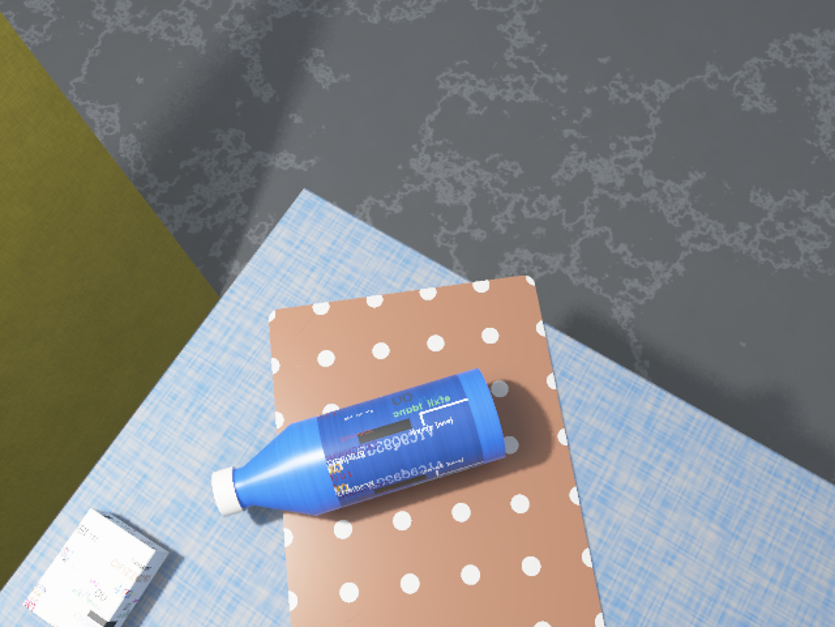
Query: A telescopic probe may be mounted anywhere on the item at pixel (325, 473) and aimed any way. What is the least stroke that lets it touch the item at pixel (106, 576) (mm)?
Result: 49 mm.
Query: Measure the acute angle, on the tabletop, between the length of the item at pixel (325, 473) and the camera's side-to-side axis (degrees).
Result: 17°.
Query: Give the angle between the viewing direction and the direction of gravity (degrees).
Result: 20°.
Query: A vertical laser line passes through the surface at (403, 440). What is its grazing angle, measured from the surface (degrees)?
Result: 77°.
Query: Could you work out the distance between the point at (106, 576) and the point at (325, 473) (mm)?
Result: 158 mm.
